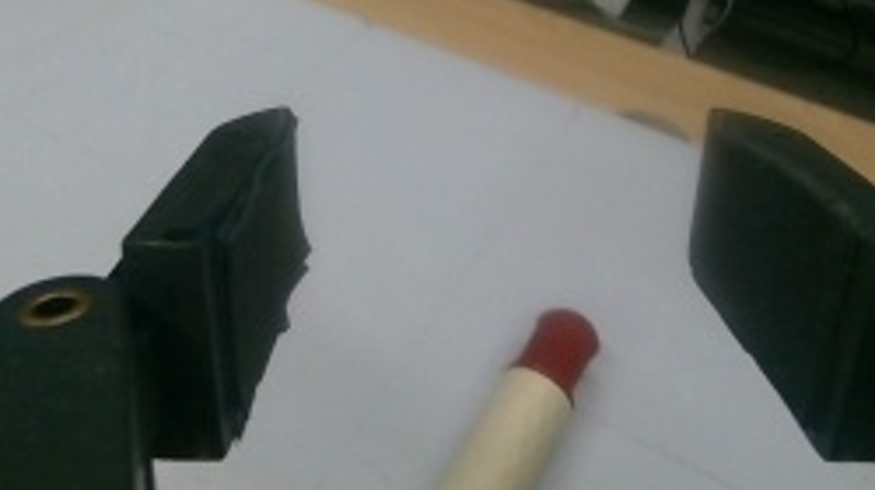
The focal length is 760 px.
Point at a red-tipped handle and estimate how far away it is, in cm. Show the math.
Pixel: (519, 414)
Edges: (474, 429), (543, 470)
Span in pixels = √((543 - 474)² + (470 - 429)²) = 80 px
Physical span ≈ 2.2 cm
Depth = focal length × physical span / span in pixels = 760 × 2.2 / 80 = 20.9 cm
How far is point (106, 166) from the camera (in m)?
0.31
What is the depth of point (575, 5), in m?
1.71
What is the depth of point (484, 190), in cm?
31.6
